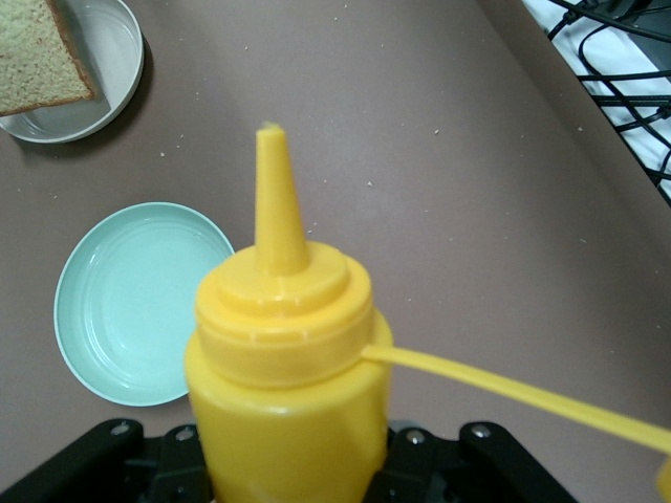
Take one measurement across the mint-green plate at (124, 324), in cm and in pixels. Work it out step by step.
Actual size: about 19.6 cm
Opposite edges: (102, 397), (166, 204)
Size in pixels = sqrt((166 - 102)^2 + (397 - 204)^2) = 203 px
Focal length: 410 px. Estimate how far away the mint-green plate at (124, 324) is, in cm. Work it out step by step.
Depth = focal length * actual size / size in pixels = 410 * 19.6 / 203 = 39.6 cm
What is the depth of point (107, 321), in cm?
41.7
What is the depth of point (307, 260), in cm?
8.8
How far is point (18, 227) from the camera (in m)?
0.456
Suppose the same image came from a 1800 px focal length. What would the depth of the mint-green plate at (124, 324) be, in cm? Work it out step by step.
Depth = focal length * actual size / size in pixels = 1800 * 19.6 / 203 = 173.8 cm
